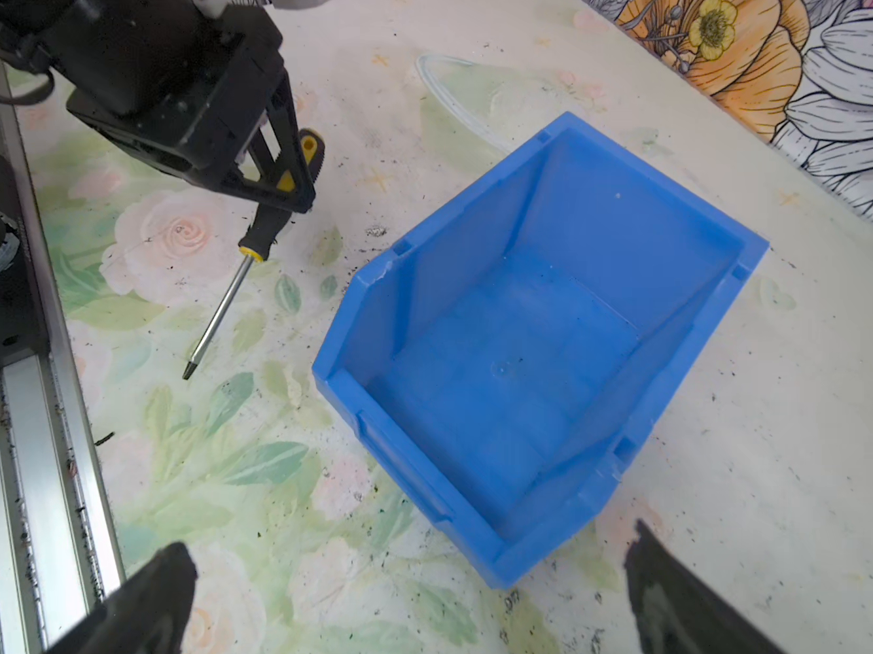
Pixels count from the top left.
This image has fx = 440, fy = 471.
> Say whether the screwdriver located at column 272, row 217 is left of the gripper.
Yes.
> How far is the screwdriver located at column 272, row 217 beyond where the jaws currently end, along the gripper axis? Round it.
0.20 m.
